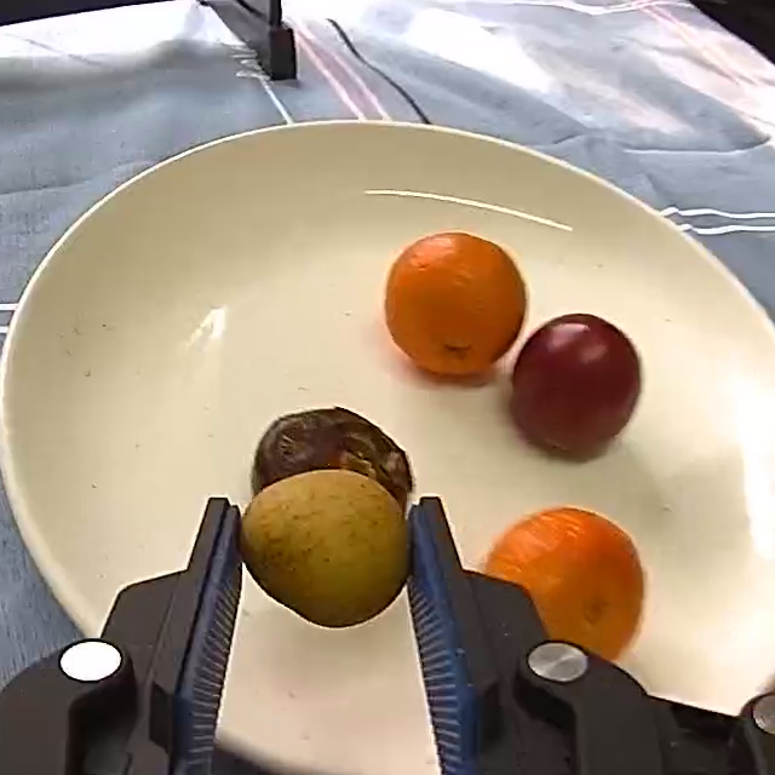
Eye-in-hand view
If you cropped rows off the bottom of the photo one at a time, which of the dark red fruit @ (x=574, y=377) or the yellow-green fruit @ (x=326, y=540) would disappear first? the yellow-green fruit
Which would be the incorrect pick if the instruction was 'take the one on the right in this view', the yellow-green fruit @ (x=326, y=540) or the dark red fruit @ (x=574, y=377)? the yellow-green fruit
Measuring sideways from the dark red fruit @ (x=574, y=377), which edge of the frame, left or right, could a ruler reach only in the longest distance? left
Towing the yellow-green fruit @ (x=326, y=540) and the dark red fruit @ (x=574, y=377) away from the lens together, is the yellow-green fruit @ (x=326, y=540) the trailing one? yes
